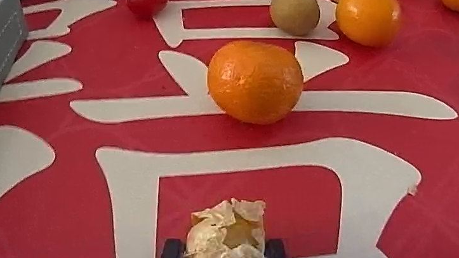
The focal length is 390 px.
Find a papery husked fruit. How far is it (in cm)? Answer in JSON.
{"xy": [228, 255], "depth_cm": 10.7}
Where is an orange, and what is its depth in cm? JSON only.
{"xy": [369, 16], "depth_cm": 18.1}
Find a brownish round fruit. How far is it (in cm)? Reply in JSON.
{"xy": [295, 10], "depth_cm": 18.9}
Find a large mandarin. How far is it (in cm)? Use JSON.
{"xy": [256, 81], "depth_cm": 14.3}
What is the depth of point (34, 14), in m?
0.222
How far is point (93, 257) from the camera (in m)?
0.130
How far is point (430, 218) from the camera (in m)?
0.139
